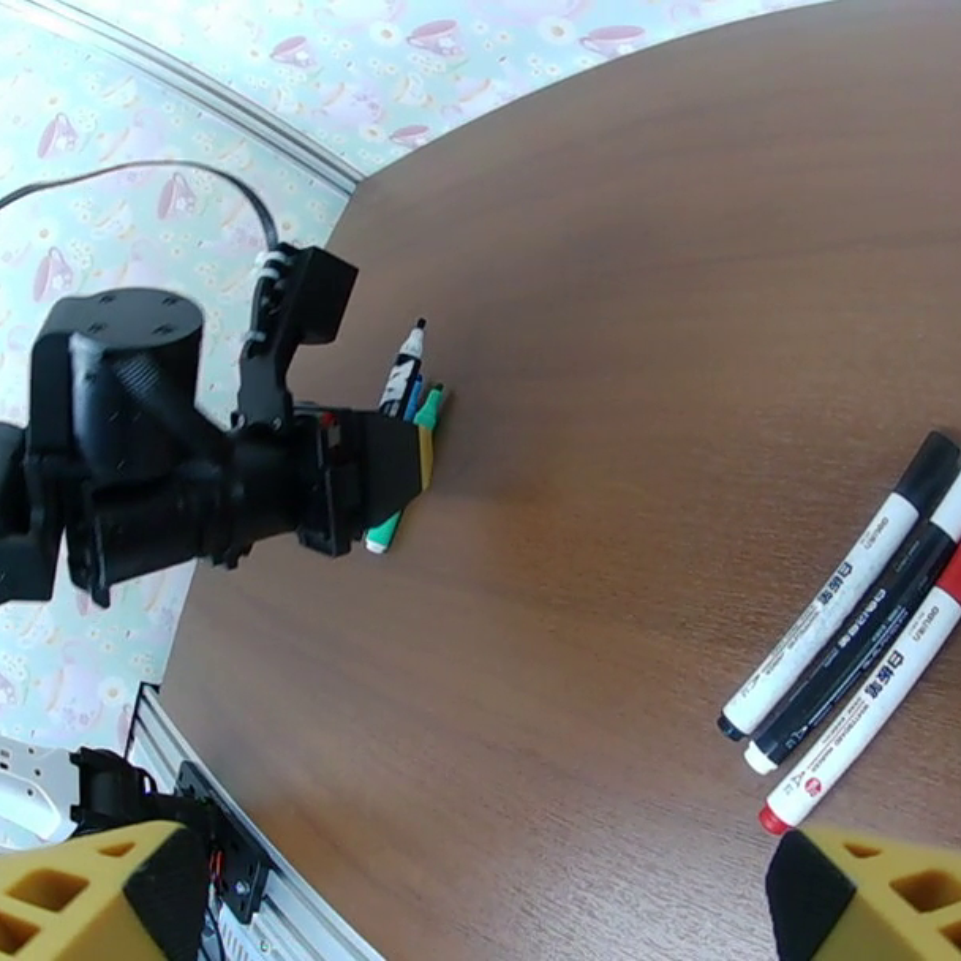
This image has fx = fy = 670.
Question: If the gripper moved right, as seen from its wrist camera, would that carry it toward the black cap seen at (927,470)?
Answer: yes

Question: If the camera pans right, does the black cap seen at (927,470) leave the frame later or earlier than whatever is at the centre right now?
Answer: later

